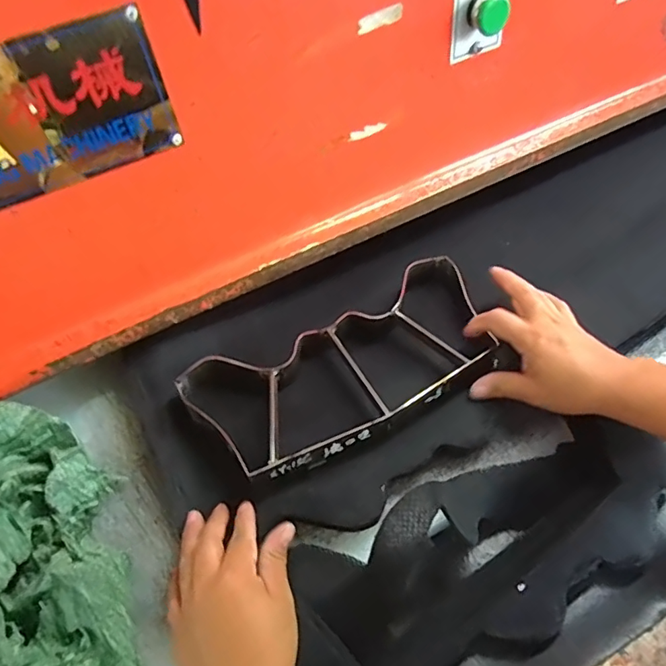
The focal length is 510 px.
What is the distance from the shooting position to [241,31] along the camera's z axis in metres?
0.38

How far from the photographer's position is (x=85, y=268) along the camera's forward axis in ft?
1.49

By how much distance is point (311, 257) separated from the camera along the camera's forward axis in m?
0.55

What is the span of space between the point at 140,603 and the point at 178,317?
254 mm

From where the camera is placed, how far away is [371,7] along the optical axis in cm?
42.0

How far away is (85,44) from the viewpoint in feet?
1.12

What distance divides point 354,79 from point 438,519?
0.38m

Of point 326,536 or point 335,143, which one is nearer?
point 326,536

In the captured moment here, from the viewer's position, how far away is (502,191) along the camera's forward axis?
32.42 inches

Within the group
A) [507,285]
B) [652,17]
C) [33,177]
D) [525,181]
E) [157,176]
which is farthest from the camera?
[525,181]

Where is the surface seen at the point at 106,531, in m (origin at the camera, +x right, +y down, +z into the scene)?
(-0.200, 0.175, 0.454)

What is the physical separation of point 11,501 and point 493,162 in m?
0.59

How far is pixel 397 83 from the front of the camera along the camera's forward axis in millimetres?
478

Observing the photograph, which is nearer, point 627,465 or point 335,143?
point 627,465

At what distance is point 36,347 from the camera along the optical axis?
0.48 metres

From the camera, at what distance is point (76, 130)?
0.38 meters

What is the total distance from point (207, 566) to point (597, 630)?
0.30 metres

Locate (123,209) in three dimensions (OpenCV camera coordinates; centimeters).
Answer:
(-17.8, -10.5, 43.6)

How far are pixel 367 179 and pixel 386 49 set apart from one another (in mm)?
125

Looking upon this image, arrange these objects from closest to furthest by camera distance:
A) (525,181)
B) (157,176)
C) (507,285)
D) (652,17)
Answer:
(157,176)
(507,285)
(652,17)
(525,181)

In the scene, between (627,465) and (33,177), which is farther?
(627,465)

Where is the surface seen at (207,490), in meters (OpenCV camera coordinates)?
(-0.113, 0.142, 0.462)

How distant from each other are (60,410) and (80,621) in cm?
22.3
